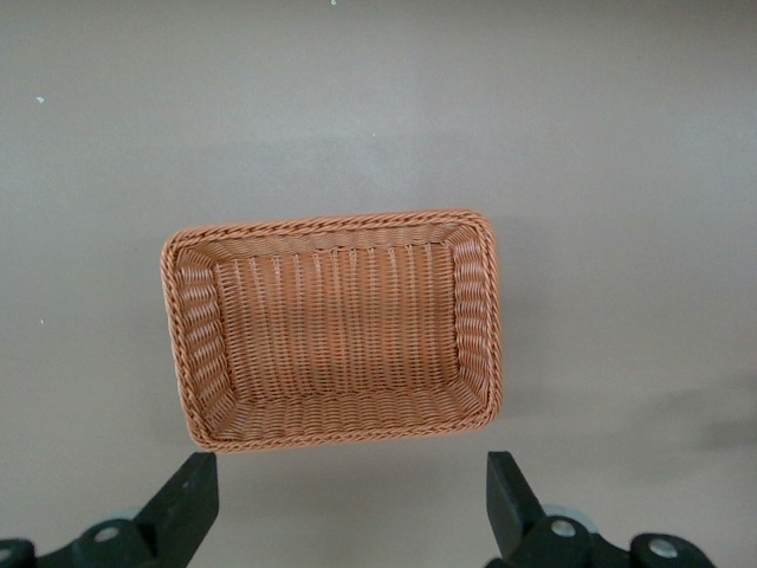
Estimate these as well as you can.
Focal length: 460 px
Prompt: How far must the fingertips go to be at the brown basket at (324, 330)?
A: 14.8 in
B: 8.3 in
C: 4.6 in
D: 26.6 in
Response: A

